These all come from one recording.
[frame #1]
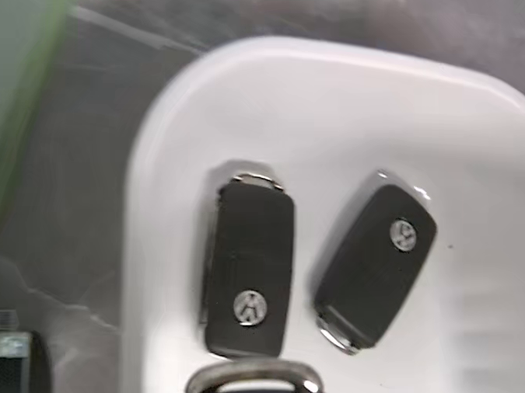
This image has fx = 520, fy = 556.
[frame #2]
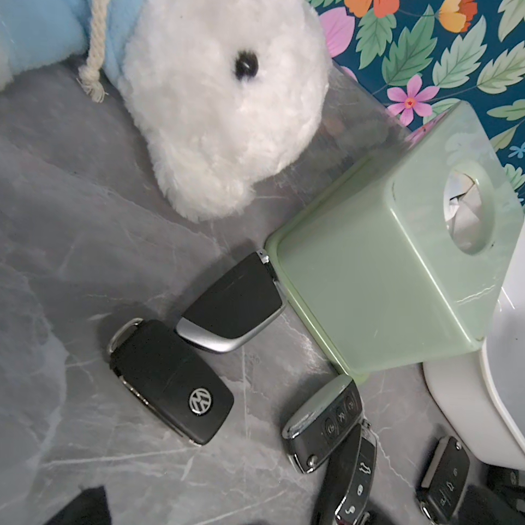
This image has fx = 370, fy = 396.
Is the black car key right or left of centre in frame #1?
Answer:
Right.
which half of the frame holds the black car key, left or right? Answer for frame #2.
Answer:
Left.
